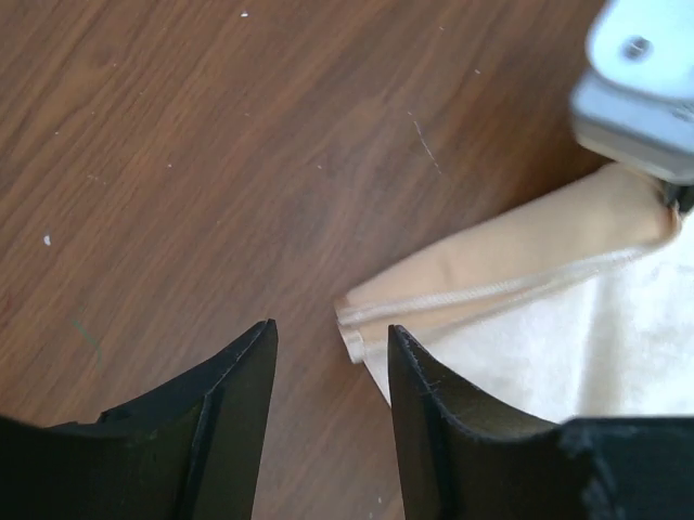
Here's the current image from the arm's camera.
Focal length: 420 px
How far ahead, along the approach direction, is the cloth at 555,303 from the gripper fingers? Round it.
7 cm
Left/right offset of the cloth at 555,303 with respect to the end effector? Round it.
13 cm to the right
